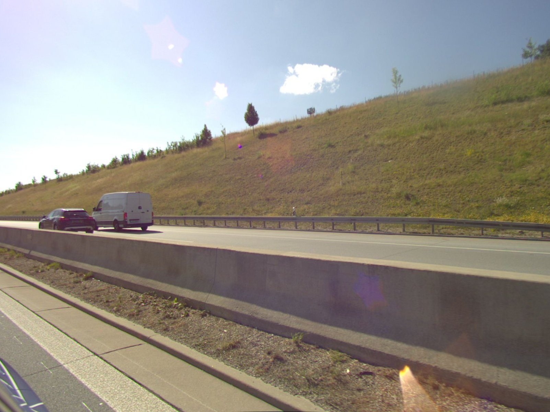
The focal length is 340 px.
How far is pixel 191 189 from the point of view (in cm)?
4244

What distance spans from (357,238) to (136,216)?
42.6ft

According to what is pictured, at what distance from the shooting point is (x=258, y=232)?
20.0 meters

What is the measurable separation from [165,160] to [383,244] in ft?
235

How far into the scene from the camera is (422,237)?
47.7 ft

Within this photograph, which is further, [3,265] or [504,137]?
[504,137]

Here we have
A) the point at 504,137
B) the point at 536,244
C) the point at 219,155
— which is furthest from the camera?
the point at 219,155

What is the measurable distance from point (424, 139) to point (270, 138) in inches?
1208

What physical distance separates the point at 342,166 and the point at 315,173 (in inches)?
98.0

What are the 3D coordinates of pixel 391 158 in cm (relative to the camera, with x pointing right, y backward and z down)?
(945, -2774, -377)

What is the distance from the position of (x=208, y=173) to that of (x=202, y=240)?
33645 mm

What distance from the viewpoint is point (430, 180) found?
2127 centimetres

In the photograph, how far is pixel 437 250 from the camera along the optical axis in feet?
32.4

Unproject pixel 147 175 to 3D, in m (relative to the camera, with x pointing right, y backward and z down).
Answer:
(-23.35, -63.04, -5.38)

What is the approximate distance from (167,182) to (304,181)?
92.0 feet

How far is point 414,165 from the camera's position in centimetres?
2435

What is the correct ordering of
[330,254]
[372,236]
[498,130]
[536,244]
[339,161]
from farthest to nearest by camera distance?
[339,161] → [498,130] → [372,236] → [536,244] → [330,254]

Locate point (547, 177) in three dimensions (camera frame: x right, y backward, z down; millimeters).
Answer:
(13744, -17051, -1384)

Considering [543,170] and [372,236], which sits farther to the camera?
[543,170]

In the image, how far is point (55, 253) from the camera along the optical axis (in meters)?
9.43

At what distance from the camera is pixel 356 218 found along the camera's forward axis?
17.9 m

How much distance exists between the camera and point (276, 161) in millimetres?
40229
